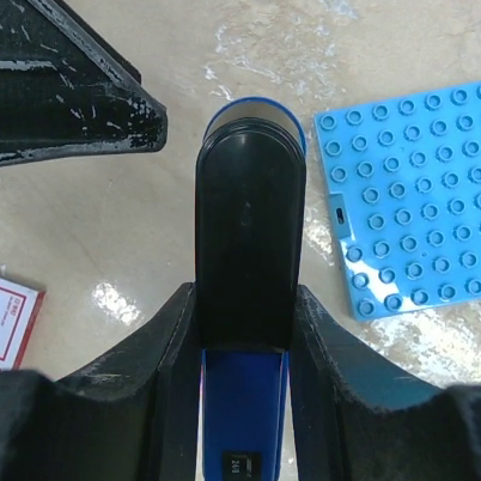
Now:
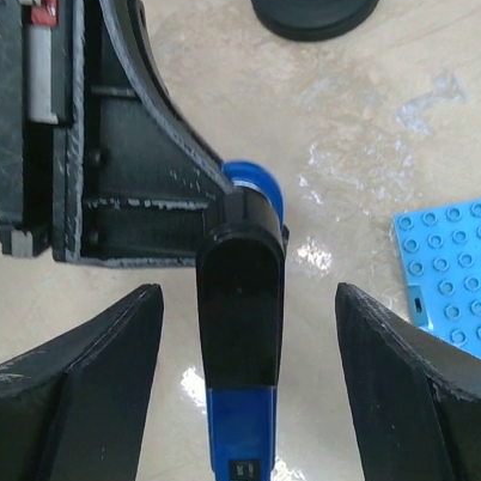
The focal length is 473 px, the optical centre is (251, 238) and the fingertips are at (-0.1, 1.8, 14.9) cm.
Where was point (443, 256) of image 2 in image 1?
[368, 160]
